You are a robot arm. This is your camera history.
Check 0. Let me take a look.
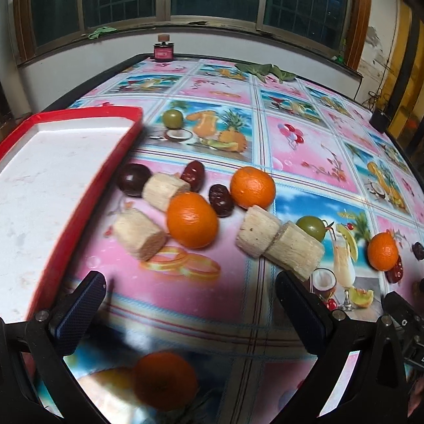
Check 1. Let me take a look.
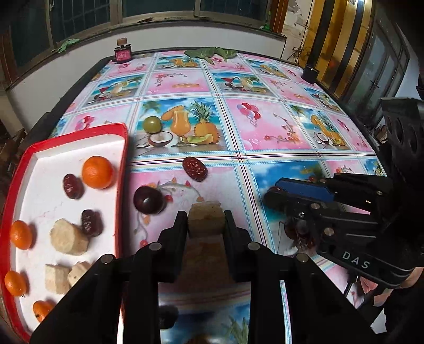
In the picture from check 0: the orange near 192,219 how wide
I'd put it at 4 cm.
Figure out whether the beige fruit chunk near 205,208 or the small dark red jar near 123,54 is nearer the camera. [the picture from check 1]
The beige fruit chunk is nearer the lens.
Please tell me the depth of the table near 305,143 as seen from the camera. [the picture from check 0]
Maybe 23 cm.
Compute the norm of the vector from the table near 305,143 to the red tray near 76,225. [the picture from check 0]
Close to 27 cm.
